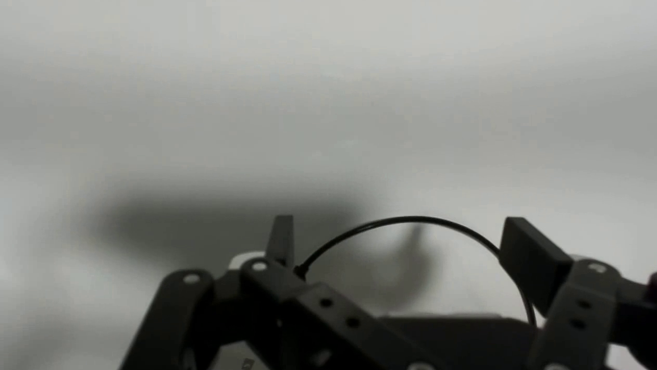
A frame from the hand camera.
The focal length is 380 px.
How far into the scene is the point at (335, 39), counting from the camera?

About 18.5cm

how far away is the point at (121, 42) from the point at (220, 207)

About 9.2cm

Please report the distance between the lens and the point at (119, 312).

About 23.3cm

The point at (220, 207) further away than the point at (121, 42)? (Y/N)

Y

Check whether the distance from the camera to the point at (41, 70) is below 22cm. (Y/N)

Y

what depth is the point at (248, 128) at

About 19.6cm

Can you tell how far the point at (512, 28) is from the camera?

About 19.7cm

